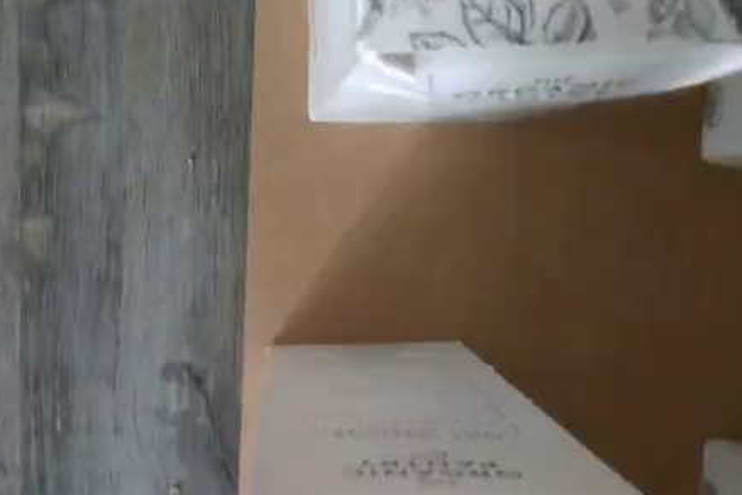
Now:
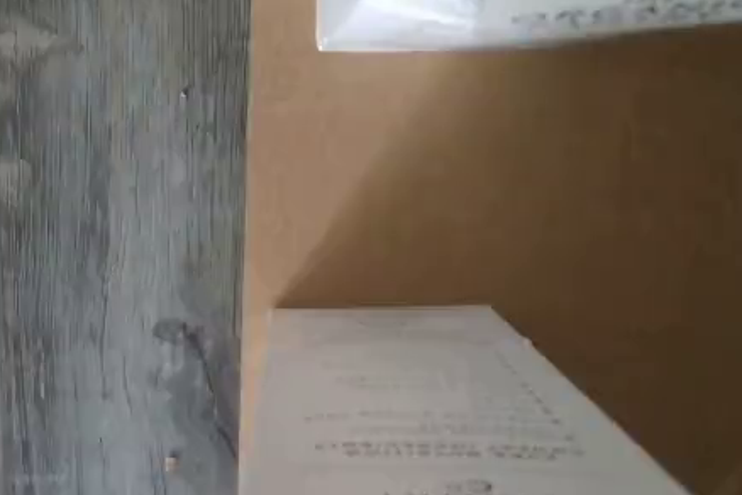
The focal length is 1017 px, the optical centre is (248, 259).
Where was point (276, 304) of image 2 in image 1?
[274, 342]
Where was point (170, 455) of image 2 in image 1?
[174, 485]
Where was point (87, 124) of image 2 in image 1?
[104, 185]
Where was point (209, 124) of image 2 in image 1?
[212, 186]
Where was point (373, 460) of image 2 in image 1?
[356, 441]
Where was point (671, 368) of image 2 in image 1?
[620, 399]
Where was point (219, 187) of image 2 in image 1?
[221, 242]
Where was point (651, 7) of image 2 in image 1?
[556, 87]
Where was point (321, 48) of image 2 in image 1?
[312, 119]
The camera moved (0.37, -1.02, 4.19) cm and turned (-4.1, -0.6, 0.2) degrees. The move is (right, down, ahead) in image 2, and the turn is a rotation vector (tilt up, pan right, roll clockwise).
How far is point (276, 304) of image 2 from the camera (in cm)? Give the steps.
Match in image 1: (274, 342)
Lens distortion: small
Corrected for the turn = (274, 342) rotated by (4.1, 0.6, -0.2) degrees = (285, 269)
Parallax in y = 269 - 304 = -35 px
Pixels from centre = 269 - 259 = 10 px
Depth = (focal length * move down - pixels from centre * move ahead) / parallax = (1017 * (-1.02) - 10 * 4.19) / (-35) = (-1037.34 - 41.9) / (-35) = -1079.24 / (-35) = 30.8 cm
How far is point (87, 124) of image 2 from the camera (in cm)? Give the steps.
Match in image 1: (104, 185)
Lens distortion: small
Corrected for the turn = (104, 185) rotated by (4.1, 0.6, -0.2) degrees = (113, 112)
Parallax in x = 113 - 87 = 26 px
Pixels from centre = 113 - 248 = -135 px
Depth = (focal length * move right - pixels from centre * move ahead) / parallax = (1017 * 0.37 - (-135) * 4.19) / 26 = (376.29 - (-565.65)) / 26 = 941.94 / 26 = 36.2 cm
